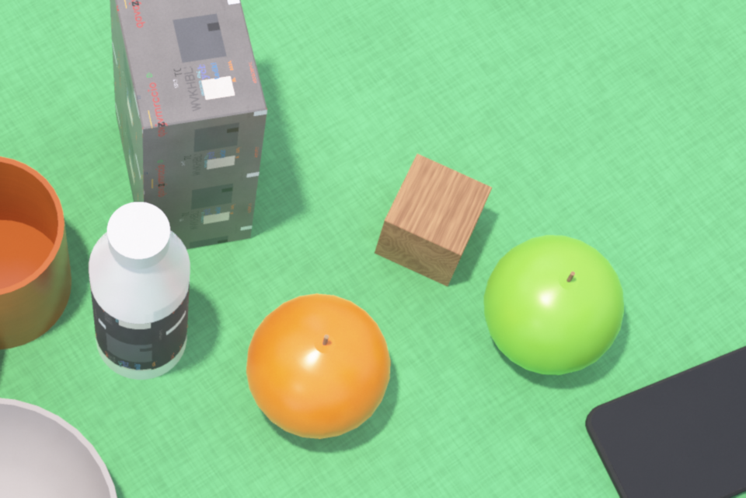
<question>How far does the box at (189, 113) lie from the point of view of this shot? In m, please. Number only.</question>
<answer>0.788</answer>
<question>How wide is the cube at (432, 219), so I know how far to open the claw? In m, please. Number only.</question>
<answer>0.047</answer>
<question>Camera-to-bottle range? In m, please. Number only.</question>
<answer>0.794</answer>
